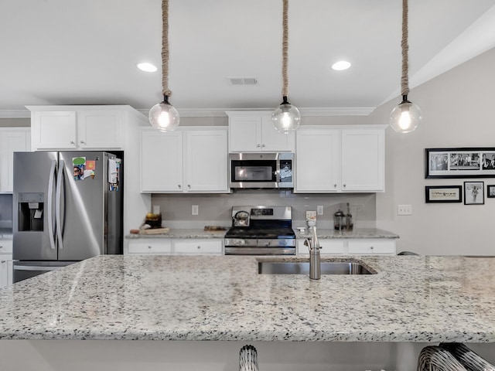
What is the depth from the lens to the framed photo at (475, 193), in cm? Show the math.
Edges: (473, 181), (473, 205)
True size across the view ~ 28.9 cm
Size in pixels = 205 - 181 = 24 px
Focal length ~ 290 px
Depth = focal length * true size / size in pixels = 290 * 28.9 / 24 = 349.2 cm
